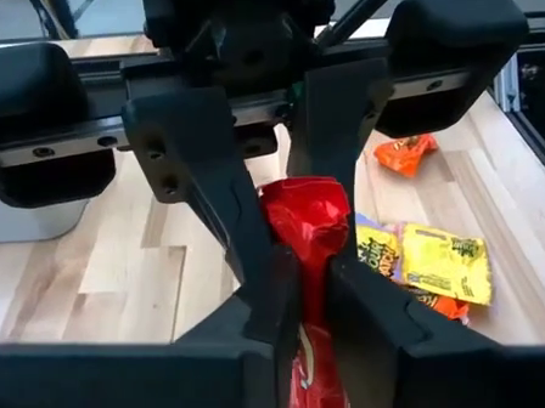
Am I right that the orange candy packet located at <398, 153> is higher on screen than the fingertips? Yes.
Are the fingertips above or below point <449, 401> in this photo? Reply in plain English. The fingertips appear above point <449, 401> in the photo.
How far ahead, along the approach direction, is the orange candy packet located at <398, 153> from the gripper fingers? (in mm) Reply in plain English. The orange candy packet located at <398, 153> lies ahead of the gripper tips, along the gripper axis, by 292 mm.
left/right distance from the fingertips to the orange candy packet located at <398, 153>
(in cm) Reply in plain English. Lining my fingers up with the orange candy packet located at <398, 153> takes a sideways move of 11.2 cm right.
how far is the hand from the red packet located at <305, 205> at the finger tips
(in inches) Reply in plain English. The gap from the gripper tips to the red packet located at <305, 205> is around 0.7 in.
